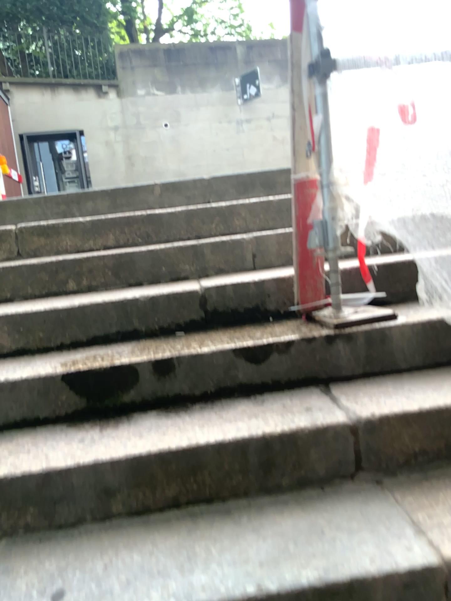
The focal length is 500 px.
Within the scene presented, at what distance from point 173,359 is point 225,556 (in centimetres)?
68

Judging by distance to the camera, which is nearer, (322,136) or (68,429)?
(68,429)

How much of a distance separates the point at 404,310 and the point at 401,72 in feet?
2.76

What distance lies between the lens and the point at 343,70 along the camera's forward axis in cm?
160

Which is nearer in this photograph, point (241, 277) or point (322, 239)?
point (322, 239)

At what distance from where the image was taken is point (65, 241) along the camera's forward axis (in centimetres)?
231

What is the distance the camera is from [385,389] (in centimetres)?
149

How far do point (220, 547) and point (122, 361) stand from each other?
71 centimetres

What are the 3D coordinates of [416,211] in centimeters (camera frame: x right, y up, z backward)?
(52, 22, -134)

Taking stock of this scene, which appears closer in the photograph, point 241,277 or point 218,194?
point 241,277

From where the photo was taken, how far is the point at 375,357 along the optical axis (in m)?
1.67

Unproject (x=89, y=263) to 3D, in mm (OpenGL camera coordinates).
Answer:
(-589, 135, -2162)

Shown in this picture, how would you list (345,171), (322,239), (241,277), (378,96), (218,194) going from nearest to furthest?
(378,96)
(345,171)
(322,239)
(241,277)
(218,194)

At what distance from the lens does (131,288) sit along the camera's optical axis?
196 cm

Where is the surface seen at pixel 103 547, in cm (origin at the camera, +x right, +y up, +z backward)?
(-28, -60, -117)

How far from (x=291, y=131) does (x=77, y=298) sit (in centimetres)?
102

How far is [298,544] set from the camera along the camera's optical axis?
1.11 meters

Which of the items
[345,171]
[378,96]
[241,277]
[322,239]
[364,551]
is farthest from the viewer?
[241,277]

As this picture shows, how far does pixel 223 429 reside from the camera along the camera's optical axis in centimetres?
133

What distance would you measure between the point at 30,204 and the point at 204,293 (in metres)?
1.35

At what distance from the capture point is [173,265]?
2148mm

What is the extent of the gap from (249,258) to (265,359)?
0.67 meters

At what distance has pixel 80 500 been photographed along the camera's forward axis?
130 cm
